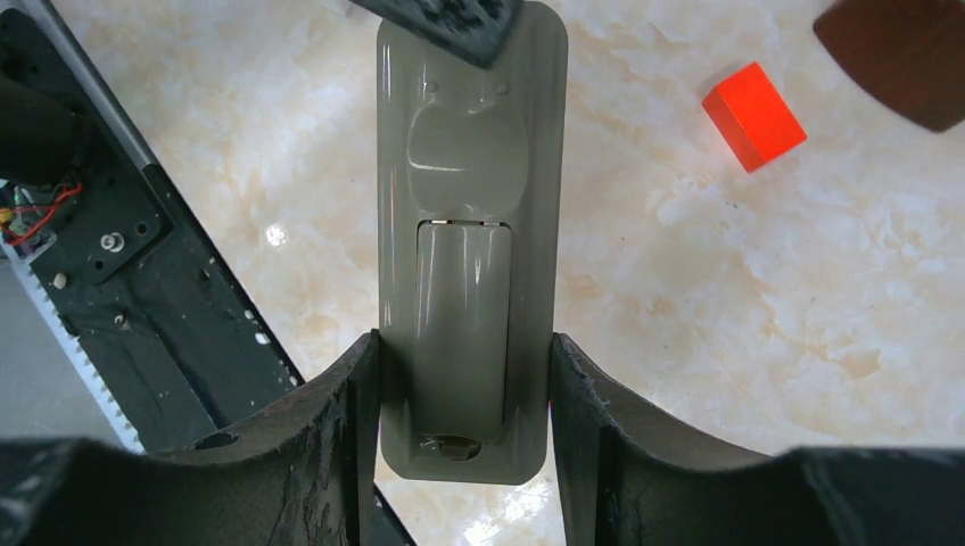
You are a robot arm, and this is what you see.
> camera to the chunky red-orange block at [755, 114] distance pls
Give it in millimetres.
258 mm
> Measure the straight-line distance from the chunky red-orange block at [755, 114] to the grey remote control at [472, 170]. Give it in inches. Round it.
8 in
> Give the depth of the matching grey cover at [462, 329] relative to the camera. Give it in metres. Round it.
0.12 m
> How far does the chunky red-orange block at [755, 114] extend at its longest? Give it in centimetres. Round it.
5 cm
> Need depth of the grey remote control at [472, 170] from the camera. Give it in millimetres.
119 mm
